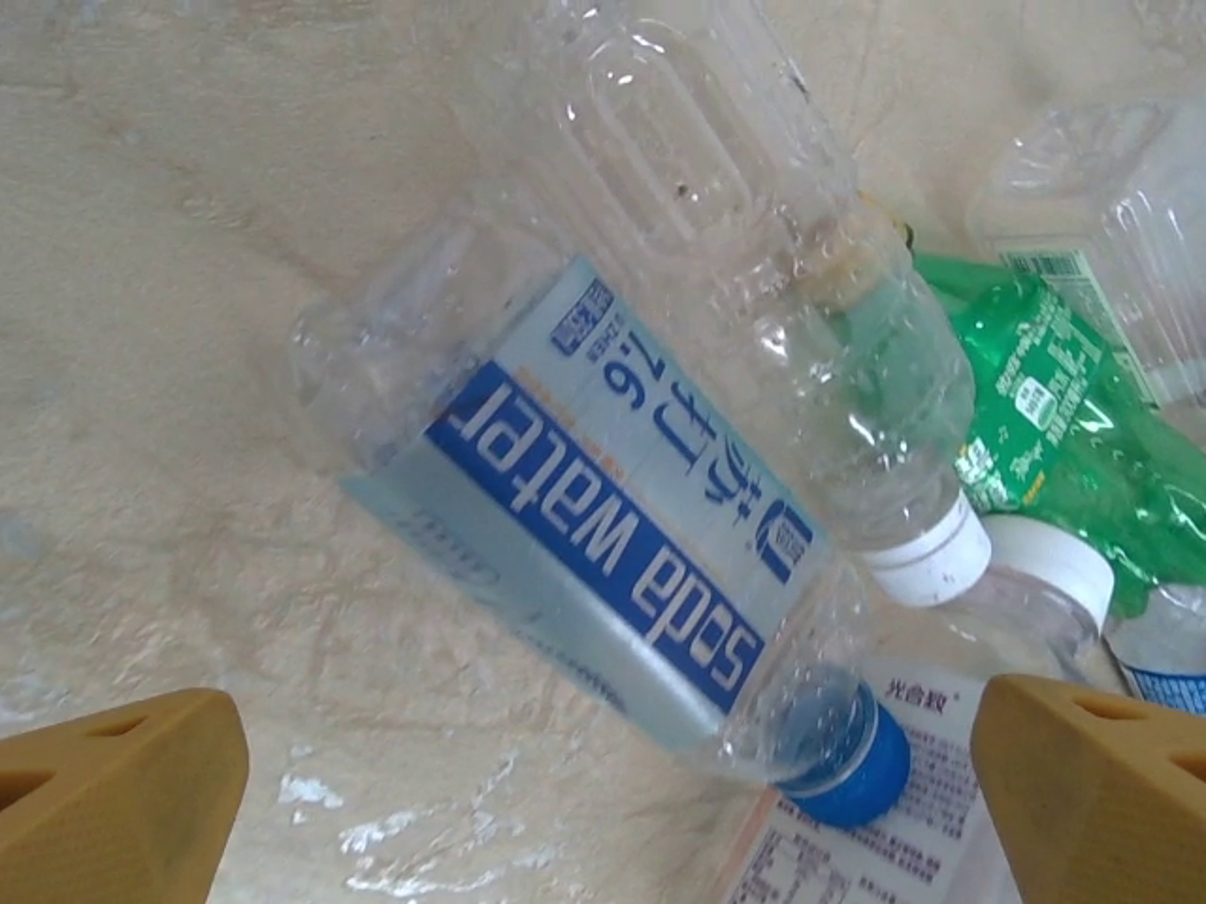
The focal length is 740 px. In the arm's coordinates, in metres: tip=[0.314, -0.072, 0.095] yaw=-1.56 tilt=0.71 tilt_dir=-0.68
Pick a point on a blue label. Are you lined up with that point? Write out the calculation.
Blue label: at (496, 432)
Spot straight below the gripper: (431, 621)
Offset right in the image: about -0.007 m (measured in the arm's xy plane; from this camera angle, the point appears right of the landing spot)
Offset up in the image: about 0.037 m
Image right, in the arm's axes = (cos(yaw), sin(yaw)) = (cos(-1.56), sin(-1.56)) = (0.011, -1.000)
Image up, in the arm's axes = (-sin(yaw), cos(yaw)) = (1.000, 0.011)
Move = offset right * image right + offset up * image up = -0.007 * (0.011, -1.000) + 0.037 * (1.000, 0.011) = (0.037, 0.007) m
New position = tip + move = (0.314, -0.072) + (0.037, 0.007) = (0.351, -0.065) m
Distance to move = sqrt(0.037^2 + 0.007^2) = 0.038 m
Lined up (within 0.02 m)? 0.038 >= 0.02, so no
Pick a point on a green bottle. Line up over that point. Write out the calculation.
Green bottle: at (1065, 447)
Spot straight below the gripper: (431, 621)
Offset right in the image: about 0.169 m
Offset up in the image: about 0.042 m
Image right, in the arm's axes = (cos(yaw), sin(yaw)) = (cos(-1.56), sin(-1.56)) = (0.011, -1.000)
Image up, in the arm's axes = (-sin(yaw), cos(yaw)) = (1.000, 0.011)
Move = offset right * image right + offset up * image up = 0.169 * (0.011, -1.000) + 0.042 * (1.000, 0.011) = (0.044, -0.169) m
New position = tip + move = (0.314, -0.072) + (0.044, -0.169) = (0.358, -0.241) m
Distance to move = sqrt(0.044^2 + (-0.169)^2) = 0.175 m
Lined up before the move (within 0.02 m)? 0.175 >= 0.02, so no
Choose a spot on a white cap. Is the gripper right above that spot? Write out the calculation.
White cap: at (924, 573)
Spot straight below the gripper: (431, 621)
Offset right in the image: about 0.107 m
Offset up in the image: about 0.010 m
Image right, in the arm's axes = (cos(yaw), sin(yaw)) = (cos(-1.56), sin(-1.56)) = (0.011, -1.000)
Image up, in the arm's axes = (-sin(yaw), cos(yaw)) = (1.000, 0.011)
Move = offset right * image right + offset up * image up = 0.107 * (0.011, -1.000) + 0.010 * (1.000, 0.011) = (0.011, -0.107) m
New position = tip + move = (0.314, -0.072) + (0.011, -0.107) = (0.325, -0.179) m
Distance to move = sqrt(0.011^2 + (-0.107)^2) = 0.108 m
Lined up (within 0.02 m)? 0.108 >= 0.02, so no
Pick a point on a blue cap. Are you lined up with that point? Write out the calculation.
Blue cap: at (856, 786)
Spot straight below the gripper: (431, 621)
Offset right in the image: about 0.086 m
Offset up in the image: about -0.037 m
Image right, in the arm's axes = (cos(yaw), sin(yaw)) = (cos(-1.56), sin(-1.56)) = (0.011, -1.000)
Image up, in the arm's axes = (-sin(yaw), cos(yaw)) = (1.000, 0.011)
Move = offset right * image right + offset up * image up = 0.086 * (0.011, -1.000) + (-0.037) * (1.000, 0.011) = (-0.036, -0.086) m
New position = tip + move = (0.314, -0.072) + (-0.036, -0.086) = (0.278, -0.158) m
Distance to move = sqrt((-0.036)^2 + (-0.086)^2) = 0.093 m
Lined up (within 0.02 m)? 0.093 >= 0.02, so no
